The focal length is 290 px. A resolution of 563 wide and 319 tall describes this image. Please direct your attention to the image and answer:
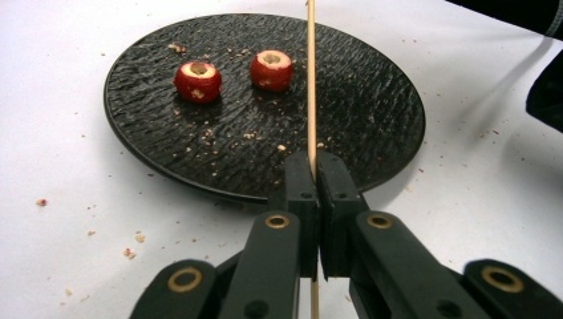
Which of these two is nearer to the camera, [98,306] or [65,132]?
[98,306]

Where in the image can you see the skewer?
(310,80)

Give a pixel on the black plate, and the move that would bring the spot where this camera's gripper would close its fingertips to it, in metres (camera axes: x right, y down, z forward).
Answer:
(371, 120), offset (0.051, -0.034, 0.082)

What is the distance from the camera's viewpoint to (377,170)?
0.153 meters

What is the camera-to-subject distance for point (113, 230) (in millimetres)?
135

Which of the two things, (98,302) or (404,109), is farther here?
(404,109)

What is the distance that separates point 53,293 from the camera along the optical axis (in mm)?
115

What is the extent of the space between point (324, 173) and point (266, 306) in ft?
0.159

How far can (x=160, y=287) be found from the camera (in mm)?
54

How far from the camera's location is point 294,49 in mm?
251

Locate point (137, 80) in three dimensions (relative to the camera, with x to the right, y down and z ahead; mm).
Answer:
(-93, -51, 185)

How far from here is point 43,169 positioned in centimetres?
15.3

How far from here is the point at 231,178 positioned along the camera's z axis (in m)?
0.140

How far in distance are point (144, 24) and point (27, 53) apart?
0.317ft

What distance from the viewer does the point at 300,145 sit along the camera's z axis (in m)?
0.175

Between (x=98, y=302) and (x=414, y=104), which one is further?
(x=414, y=104)

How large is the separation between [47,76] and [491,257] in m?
0.306

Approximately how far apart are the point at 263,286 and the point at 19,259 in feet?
0.429

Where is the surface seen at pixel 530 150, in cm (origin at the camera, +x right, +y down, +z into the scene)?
(18.5, -0.7, 21.3)
